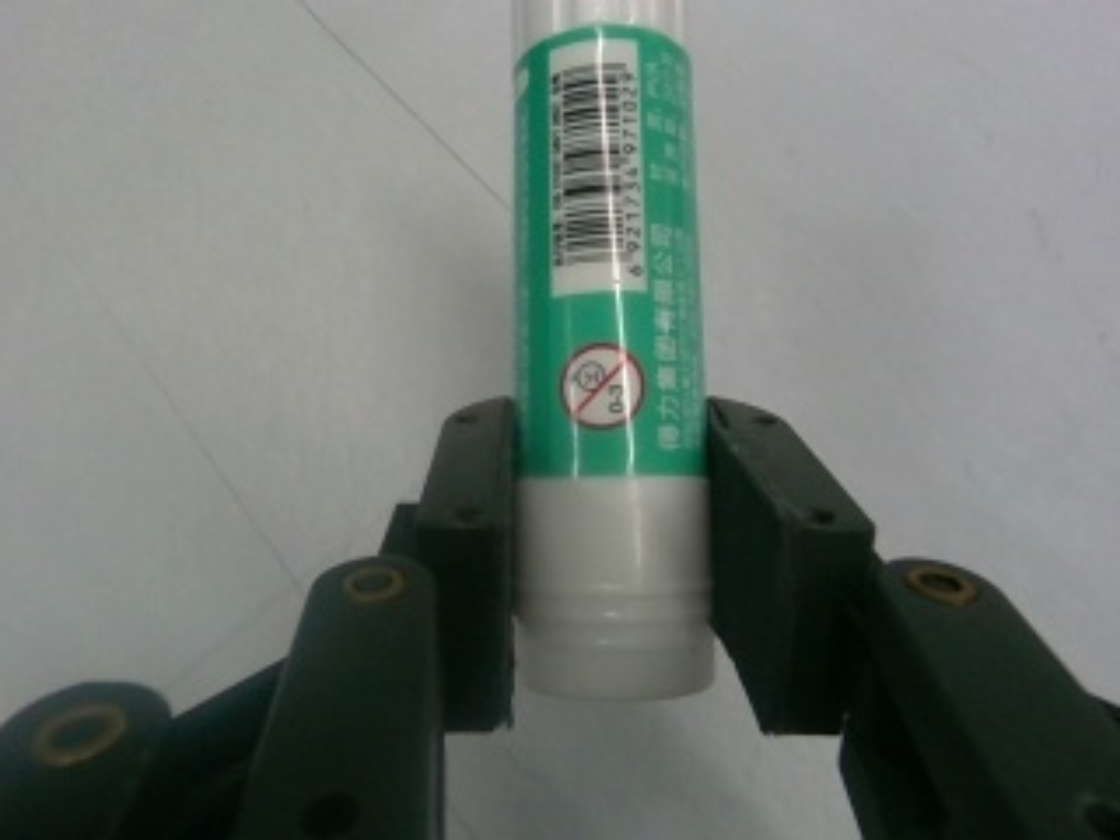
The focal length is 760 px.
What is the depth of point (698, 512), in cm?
8.9
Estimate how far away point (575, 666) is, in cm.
8.3
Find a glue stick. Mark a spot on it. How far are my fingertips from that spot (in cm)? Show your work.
Where the fingertips would meet: pixel (601, 463), depth ≈ 11.2 cm
Glue stick: pixel (610, 400), depth ≈ 8.8 cm
Ahead = object depth − fingertip depth = 8.8 − 11.2 = -2.4 cm
Right of the fingertips ≈ -0.1 cm
Down from the fingertips ≈ -0.9 cm
Straight-line distance = √(ahead² + right² + down²) = √((-2.4)² + (-0.1)² + (-0.9)²) = 2.6 cm
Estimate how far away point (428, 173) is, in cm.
19.4
